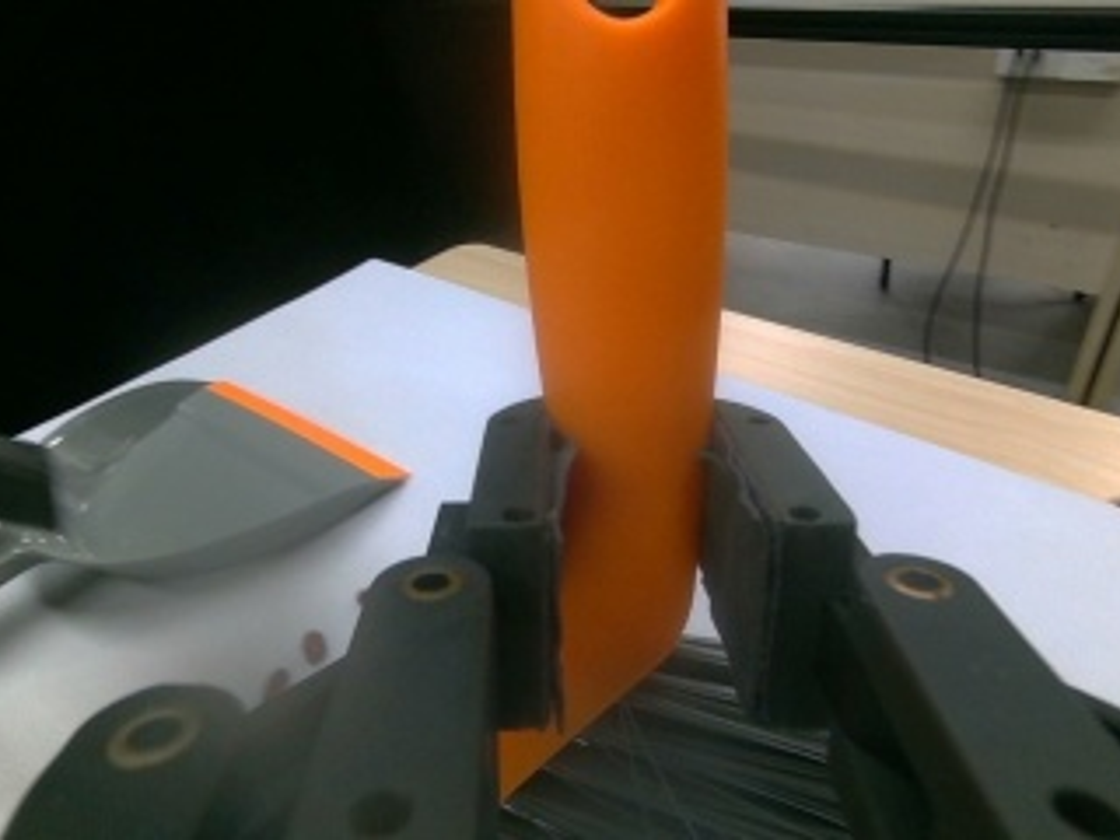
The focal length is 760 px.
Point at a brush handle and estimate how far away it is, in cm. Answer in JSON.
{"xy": [624, 264], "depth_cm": 8.5}
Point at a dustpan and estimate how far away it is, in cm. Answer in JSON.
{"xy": [194, 474], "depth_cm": 41.1}
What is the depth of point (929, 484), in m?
0.351
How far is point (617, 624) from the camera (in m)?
0.105
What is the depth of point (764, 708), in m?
0.079
